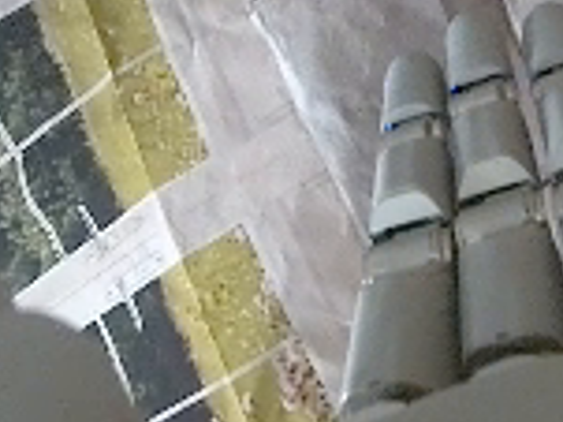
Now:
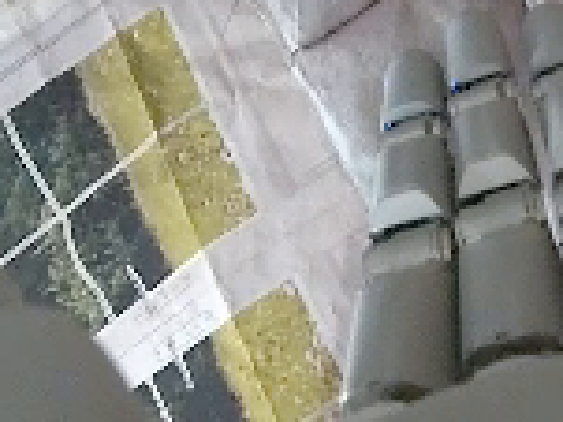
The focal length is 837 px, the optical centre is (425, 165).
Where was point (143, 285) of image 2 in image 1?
[95, 224]
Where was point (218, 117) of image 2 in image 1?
[174, 59]
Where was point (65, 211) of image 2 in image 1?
[18, 147]
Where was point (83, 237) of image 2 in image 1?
[36, 174]
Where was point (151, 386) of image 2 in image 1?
[99, 326]
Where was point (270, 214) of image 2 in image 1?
[223, 159]
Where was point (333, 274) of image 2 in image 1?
[284, 221]
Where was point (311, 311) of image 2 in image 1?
[261, 257]
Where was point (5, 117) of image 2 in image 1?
out of view
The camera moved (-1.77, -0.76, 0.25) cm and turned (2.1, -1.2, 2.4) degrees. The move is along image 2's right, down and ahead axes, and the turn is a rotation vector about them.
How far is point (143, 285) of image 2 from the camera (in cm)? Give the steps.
In image 1: (95, 224)
Lens distortion: small, but non-square pixels can throw off triangulation
Estimated depth: about 52.9 cm
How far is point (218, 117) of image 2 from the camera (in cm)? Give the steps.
In image 1: (174, 59)
Lens distortion: small, but non-square pixels can throw off triangulation
Estimated depth: about 52.6 cm
